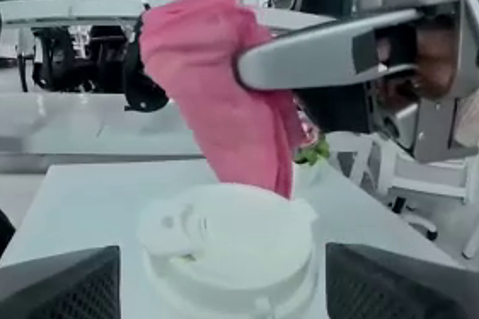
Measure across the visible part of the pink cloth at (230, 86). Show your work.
Real span: about 12.7 cm
Edges: (173, 2), (292, 177)
Span in pixels = sqrt((292 - 173)^2 + (177 - 2)^2) = 212 px
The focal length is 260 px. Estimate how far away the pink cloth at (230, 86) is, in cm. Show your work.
Distance from the camera = focal length * real span / span in pixels = 260 * 12.7 / 212 = 15.6 cm
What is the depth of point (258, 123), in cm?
15.2
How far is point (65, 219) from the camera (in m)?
0.36
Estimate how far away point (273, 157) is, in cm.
15.4
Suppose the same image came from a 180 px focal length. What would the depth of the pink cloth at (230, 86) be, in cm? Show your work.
Distance from the camera = focal length * real span / span in pixels = 180 * 12.7 / 212 = 10.8 cm
